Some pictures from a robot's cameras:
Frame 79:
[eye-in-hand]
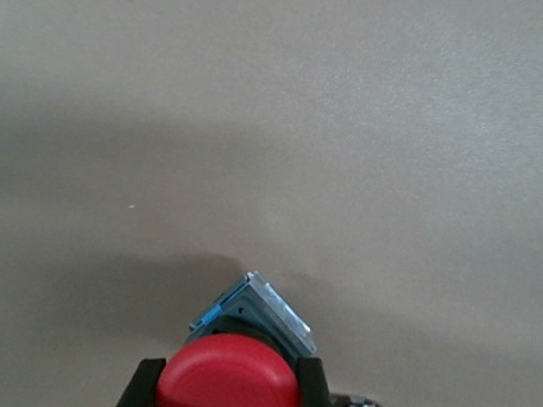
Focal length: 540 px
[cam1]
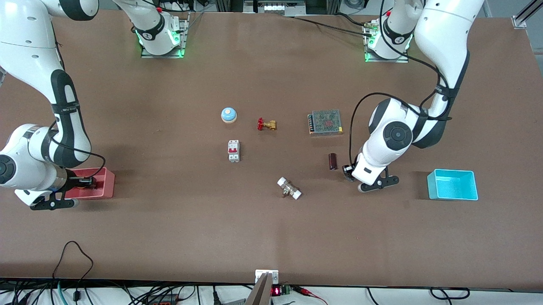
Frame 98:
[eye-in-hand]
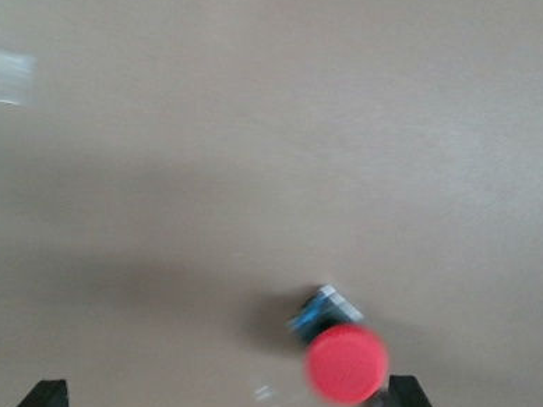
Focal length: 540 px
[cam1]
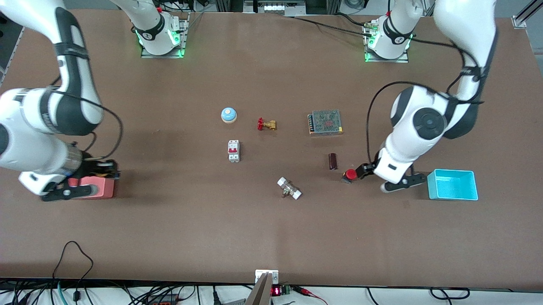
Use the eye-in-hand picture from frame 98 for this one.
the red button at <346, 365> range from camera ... 25.6 centimeters
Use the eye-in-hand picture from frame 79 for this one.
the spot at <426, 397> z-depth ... 24.8 centimeters
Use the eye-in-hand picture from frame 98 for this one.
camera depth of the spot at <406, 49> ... 32.2 centimeters
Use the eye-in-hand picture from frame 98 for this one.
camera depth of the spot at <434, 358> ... 34.2 centimeters
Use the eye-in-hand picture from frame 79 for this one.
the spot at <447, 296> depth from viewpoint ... 24.0 centimeters
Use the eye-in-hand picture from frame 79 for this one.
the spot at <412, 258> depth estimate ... 23.7 centimeters
